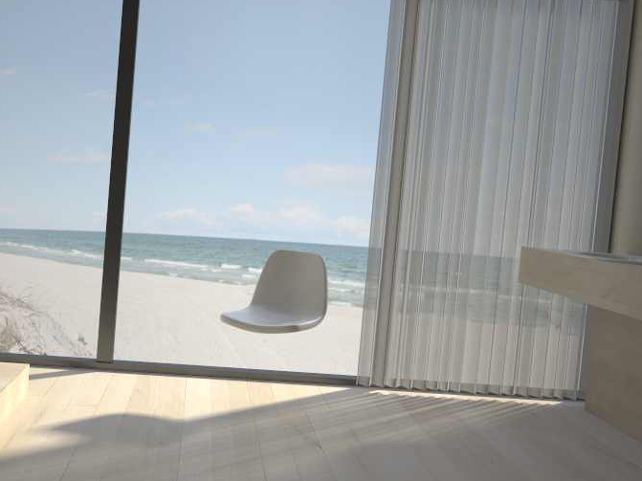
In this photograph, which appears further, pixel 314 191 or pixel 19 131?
pixel 314 191

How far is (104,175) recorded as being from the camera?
13908mm

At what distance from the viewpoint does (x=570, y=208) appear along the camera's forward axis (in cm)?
422

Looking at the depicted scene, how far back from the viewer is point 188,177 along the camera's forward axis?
46.6 ft

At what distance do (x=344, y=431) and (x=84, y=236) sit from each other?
11244mm

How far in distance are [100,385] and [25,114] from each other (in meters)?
10.7

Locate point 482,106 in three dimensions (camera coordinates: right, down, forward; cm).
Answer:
(78, -65, 414)

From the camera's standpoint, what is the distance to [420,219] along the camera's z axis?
4.16 meters

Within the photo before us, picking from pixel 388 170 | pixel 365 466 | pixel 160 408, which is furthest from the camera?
pixel 388 170

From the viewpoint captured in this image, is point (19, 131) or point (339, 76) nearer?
point (19, 131)

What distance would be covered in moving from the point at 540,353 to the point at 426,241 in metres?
0.80

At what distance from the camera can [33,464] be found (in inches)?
105

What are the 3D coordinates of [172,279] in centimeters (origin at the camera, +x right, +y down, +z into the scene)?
(-252, 67, 1429)

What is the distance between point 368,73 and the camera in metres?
14.3

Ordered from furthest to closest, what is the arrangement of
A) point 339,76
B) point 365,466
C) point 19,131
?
point 339,76 → point 19,131 → point 365,466

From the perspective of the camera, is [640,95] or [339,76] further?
[339,76]

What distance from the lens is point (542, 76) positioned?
13.7 ft

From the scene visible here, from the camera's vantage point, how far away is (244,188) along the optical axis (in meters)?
14.3

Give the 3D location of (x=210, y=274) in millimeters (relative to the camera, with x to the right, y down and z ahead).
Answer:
(-1879, 587, 14374)

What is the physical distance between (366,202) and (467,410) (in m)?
10.5

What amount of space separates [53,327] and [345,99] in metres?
6.19

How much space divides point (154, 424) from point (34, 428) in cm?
45

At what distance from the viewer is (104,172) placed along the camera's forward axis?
1390 cm
